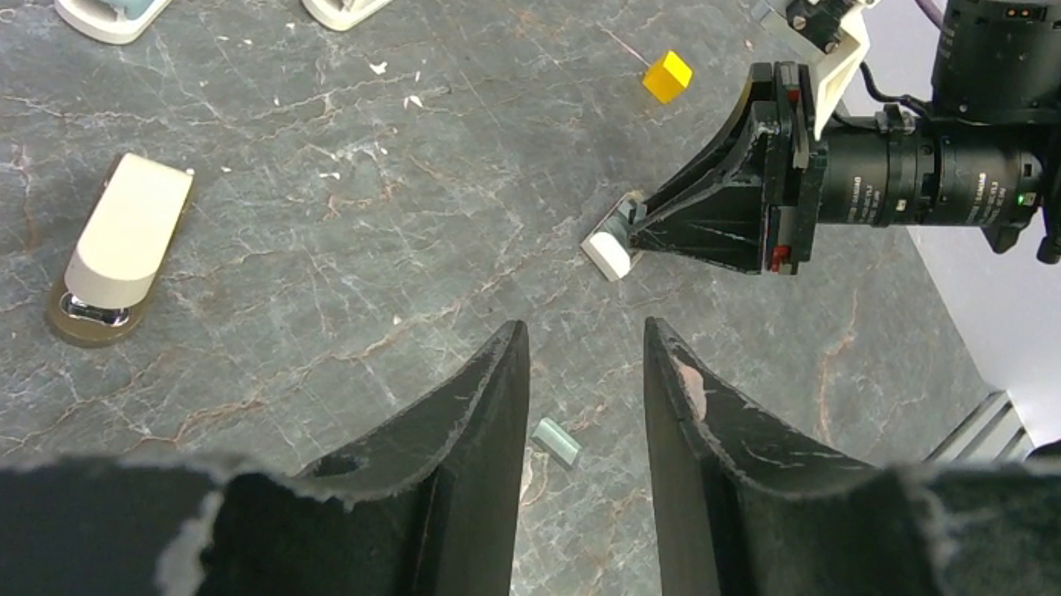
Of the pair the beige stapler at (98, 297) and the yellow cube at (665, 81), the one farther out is the yellow cube.
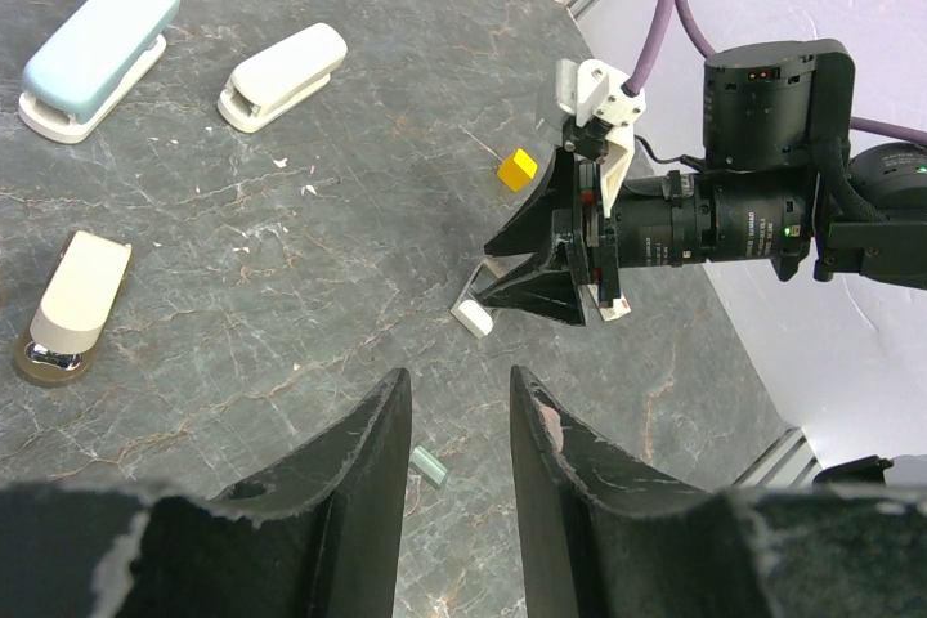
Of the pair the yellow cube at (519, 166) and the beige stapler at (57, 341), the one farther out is the yellow cube.
